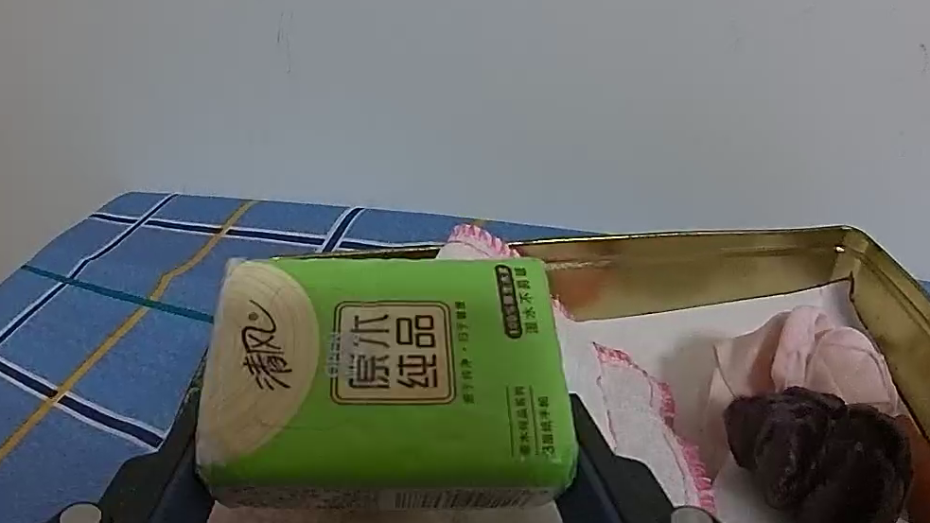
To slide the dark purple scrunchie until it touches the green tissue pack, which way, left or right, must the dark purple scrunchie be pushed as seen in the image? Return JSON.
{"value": "left"}
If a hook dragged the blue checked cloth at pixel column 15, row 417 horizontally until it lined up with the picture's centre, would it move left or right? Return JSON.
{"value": "right"}
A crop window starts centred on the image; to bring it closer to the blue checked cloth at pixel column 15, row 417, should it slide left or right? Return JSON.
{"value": "left"}
